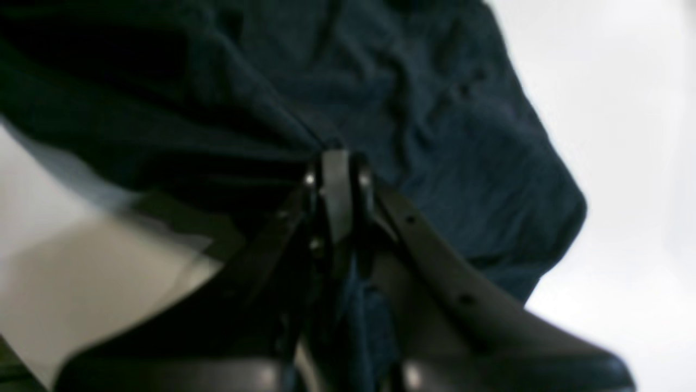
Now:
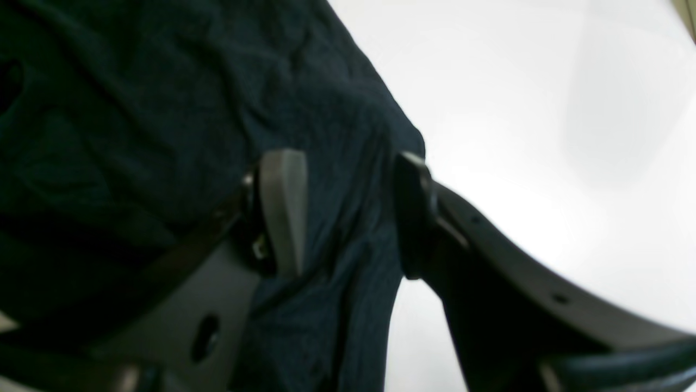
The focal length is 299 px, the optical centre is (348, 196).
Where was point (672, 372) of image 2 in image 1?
on the gripper
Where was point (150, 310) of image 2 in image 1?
on the gripper
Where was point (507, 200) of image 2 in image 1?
[596, 294]
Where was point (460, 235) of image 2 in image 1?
on the gripper
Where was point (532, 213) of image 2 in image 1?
[625, 314]
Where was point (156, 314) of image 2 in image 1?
on the gripper
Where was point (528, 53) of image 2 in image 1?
[628, 126]
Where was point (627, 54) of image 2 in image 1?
out of view
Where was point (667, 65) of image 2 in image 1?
out of view
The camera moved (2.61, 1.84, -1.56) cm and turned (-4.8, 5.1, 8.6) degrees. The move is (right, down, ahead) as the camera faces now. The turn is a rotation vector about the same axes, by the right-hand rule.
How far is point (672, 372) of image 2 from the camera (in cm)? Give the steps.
Match in image 1: it moves with the camera, so can't triangulate
Estimated depth ~ 4.1 cm
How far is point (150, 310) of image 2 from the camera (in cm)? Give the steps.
Match in image 1: it moves with the camera, so can't triangulate
Estimated depth ~ 5.3 cm
